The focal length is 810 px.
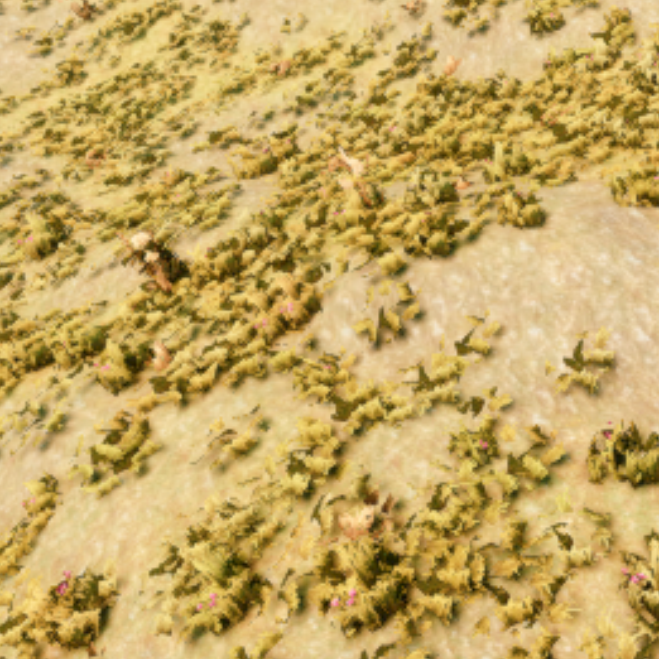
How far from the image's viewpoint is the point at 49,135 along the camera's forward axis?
16598mm

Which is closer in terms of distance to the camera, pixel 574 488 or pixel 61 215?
pixel 574 488

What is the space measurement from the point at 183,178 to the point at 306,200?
3.34 m

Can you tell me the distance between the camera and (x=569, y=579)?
5.95 m

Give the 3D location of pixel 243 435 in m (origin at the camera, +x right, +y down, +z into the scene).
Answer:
(-0.71, 1.00, 7.94)

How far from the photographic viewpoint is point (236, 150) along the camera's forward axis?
14646mm

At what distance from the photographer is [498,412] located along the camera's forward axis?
725 cm

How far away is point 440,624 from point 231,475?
2627mm

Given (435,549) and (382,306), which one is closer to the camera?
(435,549)

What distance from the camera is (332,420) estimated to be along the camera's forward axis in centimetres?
781

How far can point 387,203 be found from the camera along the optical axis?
1000 cm

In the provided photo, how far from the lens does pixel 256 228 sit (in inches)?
412

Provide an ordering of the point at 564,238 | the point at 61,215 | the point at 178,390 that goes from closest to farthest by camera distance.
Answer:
1. the point at 564,238
2. the point at 178,390
3. the point at 61,215

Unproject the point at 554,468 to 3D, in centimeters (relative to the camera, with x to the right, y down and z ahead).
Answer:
(194, 120, 664)

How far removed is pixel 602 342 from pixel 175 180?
27.9 ft

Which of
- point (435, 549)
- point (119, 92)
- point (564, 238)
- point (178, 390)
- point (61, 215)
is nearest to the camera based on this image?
point (435, 549)

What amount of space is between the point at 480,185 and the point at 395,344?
117 inches

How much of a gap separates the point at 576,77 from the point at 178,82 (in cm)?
839

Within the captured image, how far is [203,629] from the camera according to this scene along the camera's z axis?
21.7 feet

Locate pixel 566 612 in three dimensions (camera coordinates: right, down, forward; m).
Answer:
(1.79, 2.13, 5.78)

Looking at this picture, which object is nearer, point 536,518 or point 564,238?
point 536,518

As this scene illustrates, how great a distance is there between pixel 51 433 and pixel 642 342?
20.3 ft

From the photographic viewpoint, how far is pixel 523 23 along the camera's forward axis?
13364 mm
